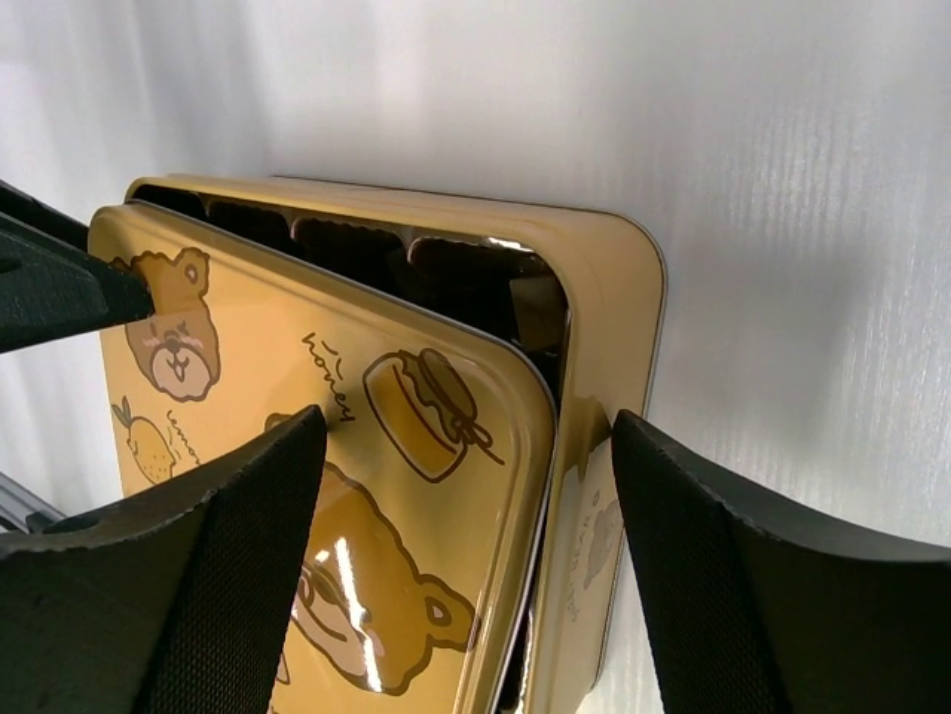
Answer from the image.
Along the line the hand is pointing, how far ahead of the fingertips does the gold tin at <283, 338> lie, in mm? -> 18 mm along the approach axis.
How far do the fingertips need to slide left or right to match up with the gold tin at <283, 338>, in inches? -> My estimate is 1.9 in to the left.
